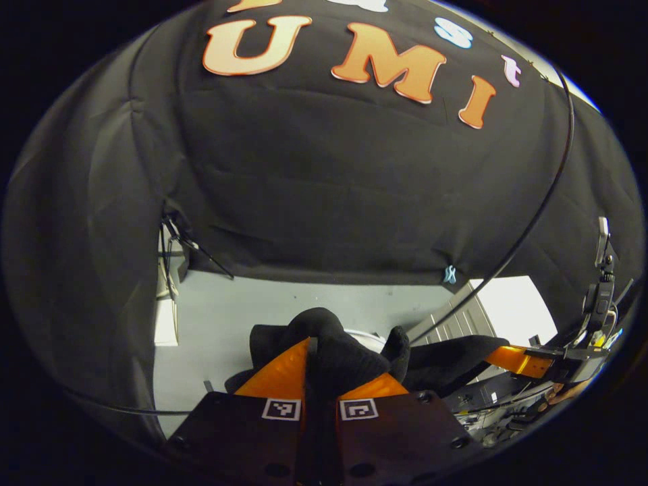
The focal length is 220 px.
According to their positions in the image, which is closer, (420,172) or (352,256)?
(420,172)

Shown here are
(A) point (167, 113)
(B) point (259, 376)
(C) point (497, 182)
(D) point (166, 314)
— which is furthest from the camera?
(D) point (166, 314)

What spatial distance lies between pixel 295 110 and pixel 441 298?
1.35 metres

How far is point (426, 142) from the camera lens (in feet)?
2.12

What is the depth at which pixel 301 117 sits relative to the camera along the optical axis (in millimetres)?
591

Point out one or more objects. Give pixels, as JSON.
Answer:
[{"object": "black garment", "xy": [335, 351]}]

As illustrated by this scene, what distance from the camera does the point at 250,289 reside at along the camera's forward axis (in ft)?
3.55

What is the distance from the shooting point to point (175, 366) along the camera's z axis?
647mm

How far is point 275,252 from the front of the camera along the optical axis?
3.434 ft

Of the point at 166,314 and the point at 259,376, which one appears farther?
the point at 166,314

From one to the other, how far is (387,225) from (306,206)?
37.6cm

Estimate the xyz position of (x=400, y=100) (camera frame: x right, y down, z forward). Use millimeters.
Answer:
(264, -552, 547)

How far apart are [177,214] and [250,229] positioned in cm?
35.2

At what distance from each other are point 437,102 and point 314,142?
1.607ft

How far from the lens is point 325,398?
75 millimetres

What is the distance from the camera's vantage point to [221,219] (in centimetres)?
86.5

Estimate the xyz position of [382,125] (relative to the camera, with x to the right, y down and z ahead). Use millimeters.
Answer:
(203, -461, 623)

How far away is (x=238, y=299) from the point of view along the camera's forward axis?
1021 mm
